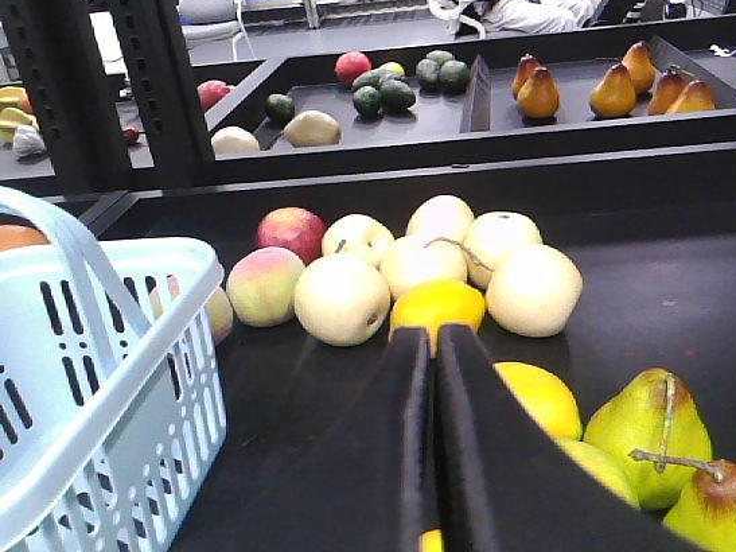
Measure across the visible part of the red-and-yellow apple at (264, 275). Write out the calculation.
Real size ≈ 7.9 cm
Edge pixels: (253, 326), (272, 246)
Size in pixels = √((272 − 253)² + (326 − 246)²) = 82 px
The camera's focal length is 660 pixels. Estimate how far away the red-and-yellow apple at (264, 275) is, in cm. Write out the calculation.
Depth = focal length × real size ÷ size in pixels = 660 × 7.9 ÷ 82 = 63.6 cm
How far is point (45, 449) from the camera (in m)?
0.52
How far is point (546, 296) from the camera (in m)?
0.55
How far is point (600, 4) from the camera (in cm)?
241.1
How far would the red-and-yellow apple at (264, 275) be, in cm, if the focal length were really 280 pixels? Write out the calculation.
Depth = focal length × real size ÷ size in pixels = 280 × 7.9 ÷ 82 = 27.0 cm
